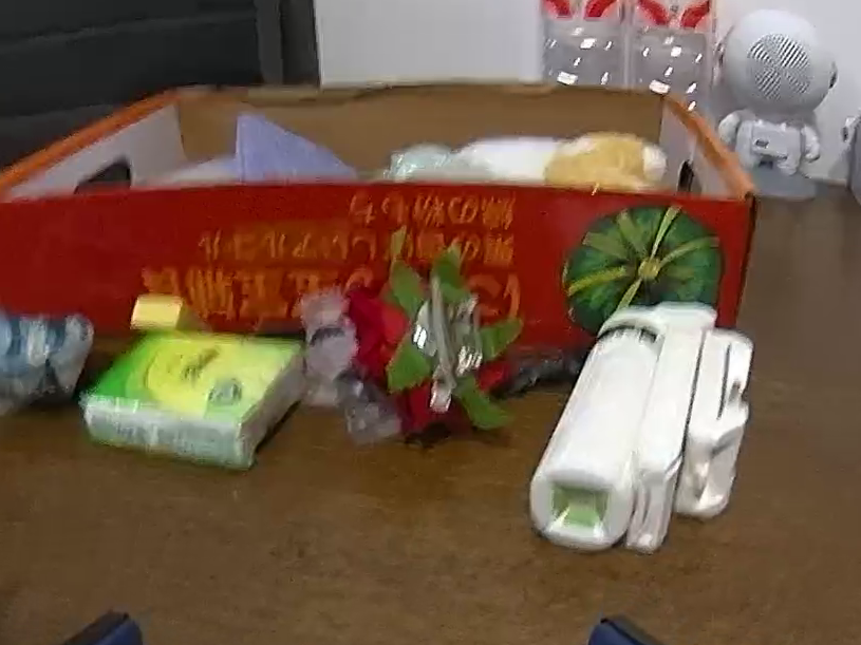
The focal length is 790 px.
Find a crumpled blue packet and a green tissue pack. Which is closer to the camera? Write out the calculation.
Crumpled blue packet: at (8, 349), depth ≈ 28.0 cm
Green tissue pack: at (198, 393), depth ≈ 25.0 cm
Compare the depths: 25.0 < 28.0
Closer: green tissue pack
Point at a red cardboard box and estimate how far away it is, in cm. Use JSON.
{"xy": [260, 249], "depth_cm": 28.9}
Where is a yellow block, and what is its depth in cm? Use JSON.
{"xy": [157, 311], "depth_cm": 28.6}
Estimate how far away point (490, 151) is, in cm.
37.5
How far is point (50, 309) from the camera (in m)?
0.327
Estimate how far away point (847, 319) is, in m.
0.319
